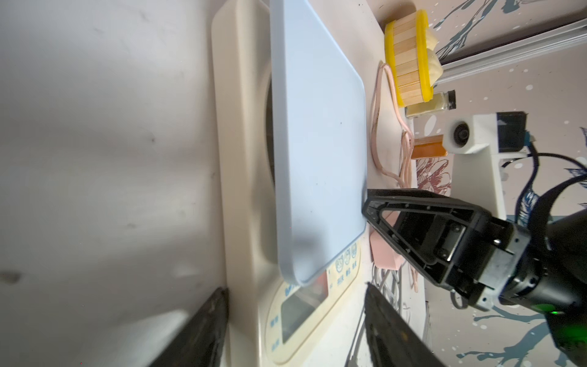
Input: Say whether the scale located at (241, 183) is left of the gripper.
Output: Yes
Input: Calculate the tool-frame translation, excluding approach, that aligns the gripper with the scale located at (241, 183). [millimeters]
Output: Left 21 mm and up 47 mm
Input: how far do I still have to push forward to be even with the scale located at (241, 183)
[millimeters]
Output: 14 mm
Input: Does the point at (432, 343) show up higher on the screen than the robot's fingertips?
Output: No
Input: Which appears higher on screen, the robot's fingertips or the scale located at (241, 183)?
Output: The scale located at (241, 183)
